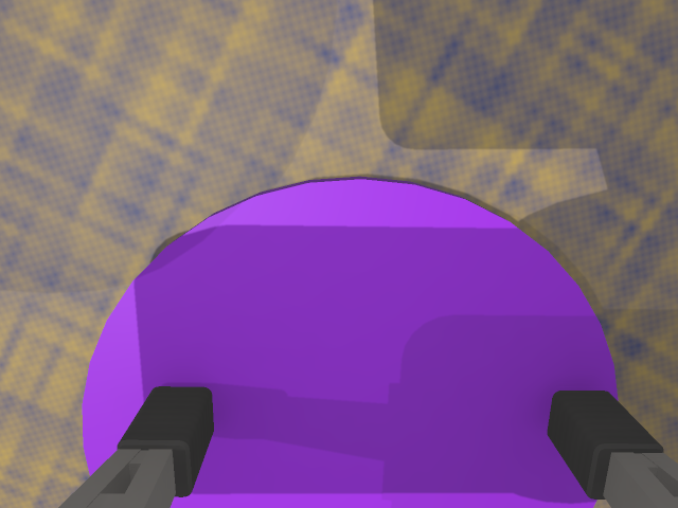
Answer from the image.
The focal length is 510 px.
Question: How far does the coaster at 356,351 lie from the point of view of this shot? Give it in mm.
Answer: 90 millimetres

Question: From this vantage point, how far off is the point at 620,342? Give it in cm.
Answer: 9.6 centimetres

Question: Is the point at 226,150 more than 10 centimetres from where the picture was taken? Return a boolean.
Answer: false

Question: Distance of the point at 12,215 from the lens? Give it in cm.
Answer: 8.7 centimetres

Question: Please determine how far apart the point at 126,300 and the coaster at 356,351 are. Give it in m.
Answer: 0.040 metres

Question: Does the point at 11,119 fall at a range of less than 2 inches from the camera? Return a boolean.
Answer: false

